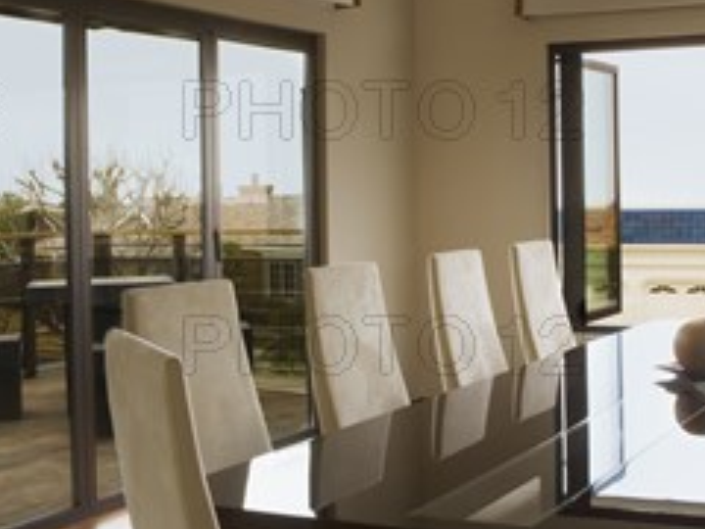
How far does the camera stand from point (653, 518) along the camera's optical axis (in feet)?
5.91

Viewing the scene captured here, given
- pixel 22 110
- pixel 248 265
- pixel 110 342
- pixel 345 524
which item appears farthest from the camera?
pixel 248 265

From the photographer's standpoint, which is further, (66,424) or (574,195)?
(574,195)

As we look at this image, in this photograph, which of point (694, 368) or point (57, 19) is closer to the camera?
point (694, 368)

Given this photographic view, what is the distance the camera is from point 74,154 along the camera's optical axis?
458 centimetres

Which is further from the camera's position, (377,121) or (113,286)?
(377,121)

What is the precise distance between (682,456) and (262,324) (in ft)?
12.0

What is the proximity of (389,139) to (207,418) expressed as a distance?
4.01m

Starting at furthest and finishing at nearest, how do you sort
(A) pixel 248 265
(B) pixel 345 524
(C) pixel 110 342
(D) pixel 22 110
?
1. (A) pixel 248 265
2. (D) pixel 22 110
3. (B) pixel 345 524
4. (C) pixel 110 342

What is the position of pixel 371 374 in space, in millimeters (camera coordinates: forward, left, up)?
(3254, -54, -289)

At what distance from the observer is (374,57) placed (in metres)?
6.34

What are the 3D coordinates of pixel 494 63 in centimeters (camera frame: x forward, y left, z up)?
(645, -76, 108)

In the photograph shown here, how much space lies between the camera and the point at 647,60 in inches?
309

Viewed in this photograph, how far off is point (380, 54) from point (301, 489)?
4.54 metres

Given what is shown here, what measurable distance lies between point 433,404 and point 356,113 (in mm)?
3493

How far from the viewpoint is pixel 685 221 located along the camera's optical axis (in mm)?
11300

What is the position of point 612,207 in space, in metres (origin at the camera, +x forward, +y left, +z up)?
(6.79, -1.47, 0.32)

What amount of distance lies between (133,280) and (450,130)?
7.65ft

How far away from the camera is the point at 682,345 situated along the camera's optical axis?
331 cm

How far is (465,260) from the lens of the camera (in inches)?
159

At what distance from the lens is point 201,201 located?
529 cm

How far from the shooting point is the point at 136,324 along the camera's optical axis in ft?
8.58

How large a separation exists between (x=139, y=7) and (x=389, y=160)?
200cm
